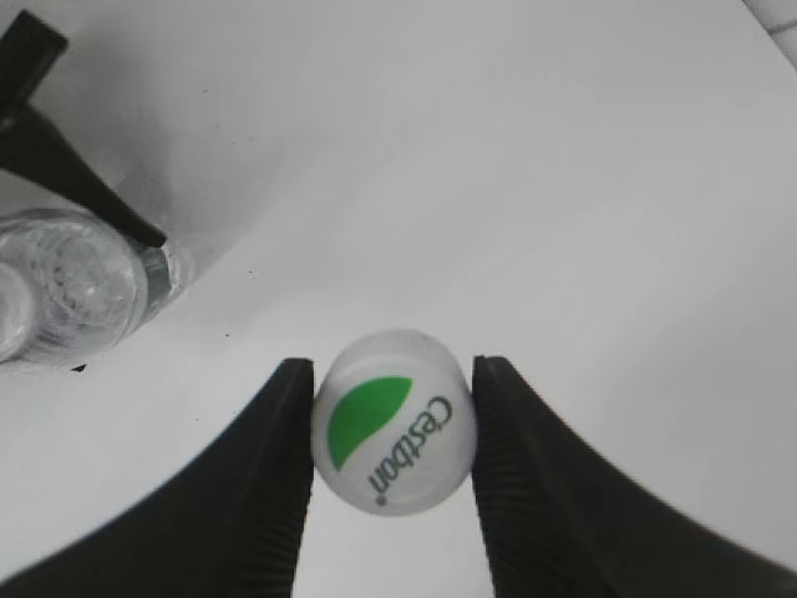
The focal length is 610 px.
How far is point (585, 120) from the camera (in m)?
0.354
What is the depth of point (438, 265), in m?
0.348
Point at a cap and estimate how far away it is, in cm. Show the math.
Pixel: (391, 435)
Edge pixels: (394, 330), (394, 516)
Span in the image = 516 − 330 = 186 px
Physical span ≈ 3.3 cm
Depth = focal length × physical span / span in the image = 610 × 3.3 / 186 = 10.8 cm
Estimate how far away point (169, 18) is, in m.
0.317
